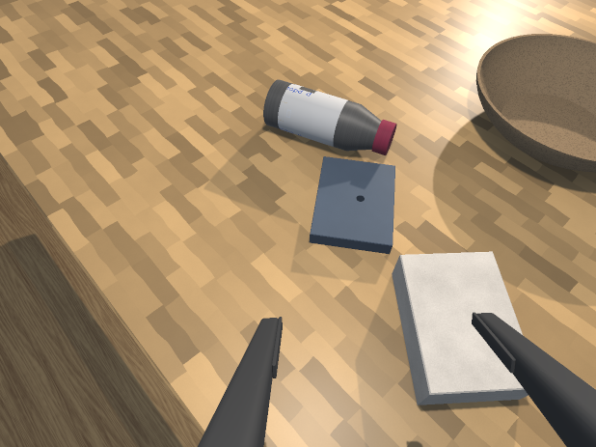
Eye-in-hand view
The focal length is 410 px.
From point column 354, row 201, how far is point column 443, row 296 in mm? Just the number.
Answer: 109
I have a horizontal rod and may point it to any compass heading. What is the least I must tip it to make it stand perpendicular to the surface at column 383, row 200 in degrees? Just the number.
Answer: 90
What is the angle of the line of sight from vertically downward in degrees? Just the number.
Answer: 35
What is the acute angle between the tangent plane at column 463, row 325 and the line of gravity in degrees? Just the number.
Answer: 90
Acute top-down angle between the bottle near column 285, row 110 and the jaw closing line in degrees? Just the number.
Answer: 24
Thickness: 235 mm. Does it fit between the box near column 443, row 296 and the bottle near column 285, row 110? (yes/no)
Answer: No
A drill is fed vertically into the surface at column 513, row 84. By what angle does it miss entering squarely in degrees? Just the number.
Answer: 39
